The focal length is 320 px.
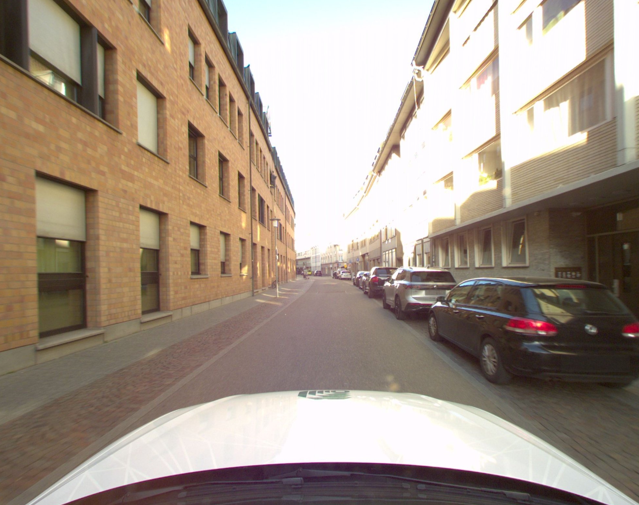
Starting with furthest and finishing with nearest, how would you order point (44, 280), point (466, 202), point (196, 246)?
point (196, 246) → point (466, 202) → point (44, 280)

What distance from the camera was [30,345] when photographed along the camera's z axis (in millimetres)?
5550

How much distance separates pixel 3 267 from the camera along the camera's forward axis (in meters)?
5.19

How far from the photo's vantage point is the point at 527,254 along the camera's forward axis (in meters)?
9.24

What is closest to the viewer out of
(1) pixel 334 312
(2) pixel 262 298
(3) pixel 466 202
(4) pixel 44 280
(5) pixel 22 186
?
(5) pixel 22 186

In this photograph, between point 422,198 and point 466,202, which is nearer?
point 466,202

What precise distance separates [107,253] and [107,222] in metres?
0.73

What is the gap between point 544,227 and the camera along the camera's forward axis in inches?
337

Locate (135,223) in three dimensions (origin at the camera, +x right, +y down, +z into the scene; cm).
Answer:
(-503, -77, 868)

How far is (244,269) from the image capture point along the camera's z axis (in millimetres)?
19269

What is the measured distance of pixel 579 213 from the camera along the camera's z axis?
8321 millimetres

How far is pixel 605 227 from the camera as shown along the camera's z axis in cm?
904

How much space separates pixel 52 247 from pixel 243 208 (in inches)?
513

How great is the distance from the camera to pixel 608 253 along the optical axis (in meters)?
7.52

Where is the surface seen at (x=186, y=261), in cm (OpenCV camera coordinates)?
(-482, 36, 1143)

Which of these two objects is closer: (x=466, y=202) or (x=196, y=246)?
(x=466, y=202)

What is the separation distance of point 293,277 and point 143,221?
4532 cm

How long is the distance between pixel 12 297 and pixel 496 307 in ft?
25.2

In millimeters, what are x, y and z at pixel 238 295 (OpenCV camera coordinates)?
(-4430, 2349, 17145)

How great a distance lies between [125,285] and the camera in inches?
319

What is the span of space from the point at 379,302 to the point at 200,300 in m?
7.62

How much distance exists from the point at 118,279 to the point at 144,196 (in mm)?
2576

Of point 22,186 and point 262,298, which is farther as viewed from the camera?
point 262,298
